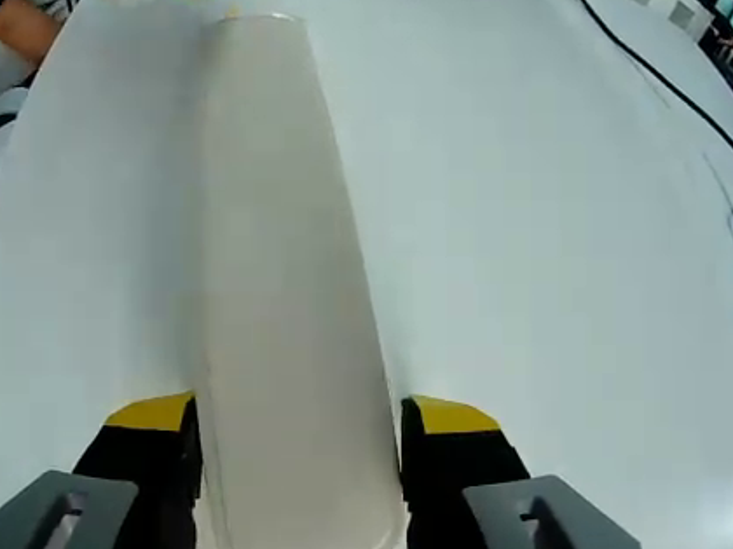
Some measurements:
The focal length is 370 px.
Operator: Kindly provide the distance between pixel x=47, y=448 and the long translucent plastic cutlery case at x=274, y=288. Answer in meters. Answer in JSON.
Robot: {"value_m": 0.123}
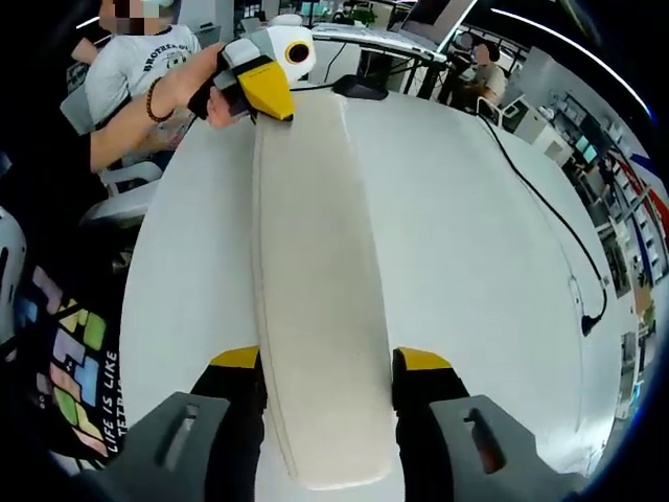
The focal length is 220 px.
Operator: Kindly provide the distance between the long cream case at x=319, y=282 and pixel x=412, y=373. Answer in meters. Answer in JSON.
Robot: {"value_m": 0.057}
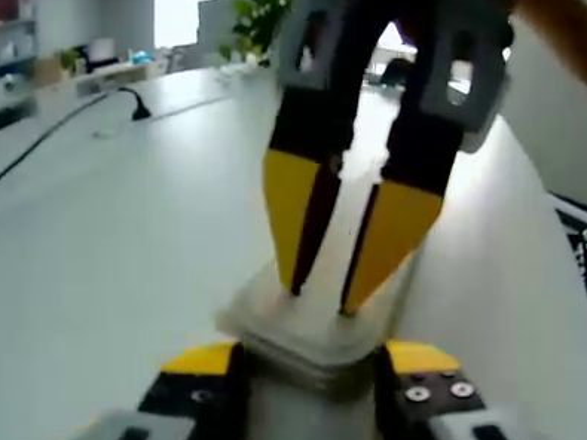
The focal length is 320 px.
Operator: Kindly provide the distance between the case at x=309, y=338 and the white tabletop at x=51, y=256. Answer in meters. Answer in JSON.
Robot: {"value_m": 0.188}
